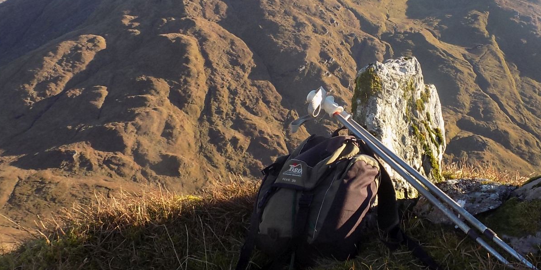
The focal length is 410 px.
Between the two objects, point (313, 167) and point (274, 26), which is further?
point (274, 26)

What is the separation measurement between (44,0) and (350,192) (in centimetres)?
9220

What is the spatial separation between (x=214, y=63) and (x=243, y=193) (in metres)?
47.6

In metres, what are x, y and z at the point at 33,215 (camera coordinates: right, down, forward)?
(-16.06, 5.51, 32.17)

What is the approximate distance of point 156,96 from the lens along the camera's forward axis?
44.9 meters

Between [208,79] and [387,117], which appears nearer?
[387,117]

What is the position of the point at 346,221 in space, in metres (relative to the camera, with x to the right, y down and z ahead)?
(0.55, 0.61, 2.93)

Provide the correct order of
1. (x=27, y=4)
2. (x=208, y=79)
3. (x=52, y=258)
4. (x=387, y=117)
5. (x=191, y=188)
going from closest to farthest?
1. (x=52, y=258)
2. (x=387, y=117)
3. (x=191, y=188)
4. (x=208, y=79)
5. (x=27, y=4)

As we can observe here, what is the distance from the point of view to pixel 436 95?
19.1 ft

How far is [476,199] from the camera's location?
3260 mm

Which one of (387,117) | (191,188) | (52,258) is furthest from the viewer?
(191,188)

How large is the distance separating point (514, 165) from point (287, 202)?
4588 cm

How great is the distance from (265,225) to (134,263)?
43.7 inches

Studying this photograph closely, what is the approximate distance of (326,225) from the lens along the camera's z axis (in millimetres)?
2891

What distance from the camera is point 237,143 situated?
43.3 meters

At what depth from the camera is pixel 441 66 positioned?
53.8 meters

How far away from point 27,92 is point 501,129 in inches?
2087

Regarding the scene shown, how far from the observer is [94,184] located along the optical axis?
35.1m

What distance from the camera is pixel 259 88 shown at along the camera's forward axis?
4951 cm

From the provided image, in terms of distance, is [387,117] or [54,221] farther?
[387,117]

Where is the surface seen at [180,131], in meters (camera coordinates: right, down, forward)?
(-8.53, -0.37, 42.86)

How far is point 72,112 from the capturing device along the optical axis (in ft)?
149

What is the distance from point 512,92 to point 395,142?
5887 centimetres
